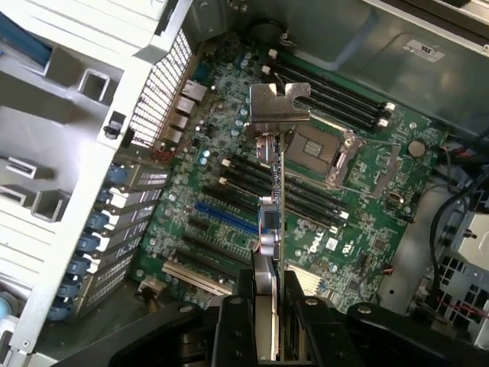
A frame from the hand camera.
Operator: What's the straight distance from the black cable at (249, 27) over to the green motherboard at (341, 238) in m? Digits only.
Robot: 0.263
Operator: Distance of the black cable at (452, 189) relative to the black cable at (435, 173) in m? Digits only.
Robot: 0.025
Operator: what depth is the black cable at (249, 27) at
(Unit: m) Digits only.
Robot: 0.328
